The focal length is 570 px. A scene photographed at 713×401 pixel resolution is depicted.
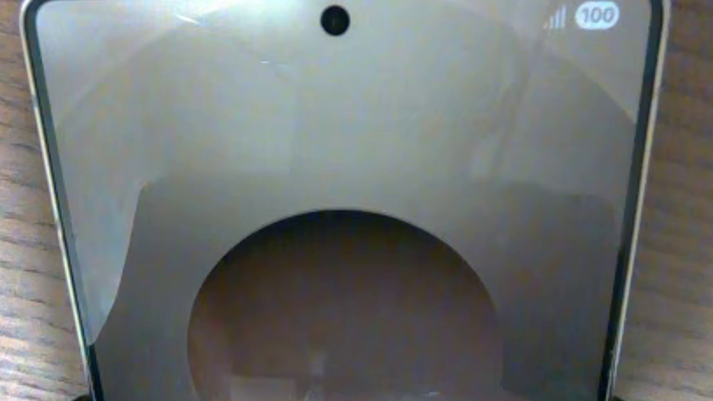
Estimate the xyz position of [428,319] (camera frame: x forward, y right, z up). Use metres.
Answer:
(0.085, 0.011, -0.018)

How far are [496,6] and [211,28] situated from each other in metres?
0.037

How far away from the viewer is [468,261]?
0.272ft

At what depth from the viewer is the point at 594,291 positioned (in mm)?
84

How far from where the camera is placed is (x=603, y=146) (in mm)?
79

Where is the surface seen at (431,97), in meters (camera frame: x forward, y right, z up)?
(0.077, 0.010, 0.014)

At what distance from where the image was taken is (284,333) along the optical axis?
86 millimetres

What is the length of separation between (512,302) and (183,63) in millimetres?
58

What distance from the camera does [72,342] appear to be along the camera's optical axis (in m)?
0.090

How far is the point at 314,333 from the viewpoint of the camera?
86 millimetres

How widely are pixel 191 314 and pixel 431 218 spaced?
3.9 cm

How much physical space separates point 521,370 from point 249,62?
0.199 feet

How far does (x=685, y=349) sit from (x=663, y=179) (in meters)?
0.030

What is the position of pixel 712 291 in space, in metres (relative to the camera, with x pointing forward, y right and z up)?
(0.088, 0.055, -0.014)

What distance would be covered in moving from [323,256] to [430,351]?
22 millimetres

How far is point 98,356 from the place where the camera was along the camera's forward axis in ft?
0.285

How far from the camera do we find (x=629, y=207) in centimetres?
8.1

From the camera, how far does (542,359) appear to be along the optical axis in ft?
0.285
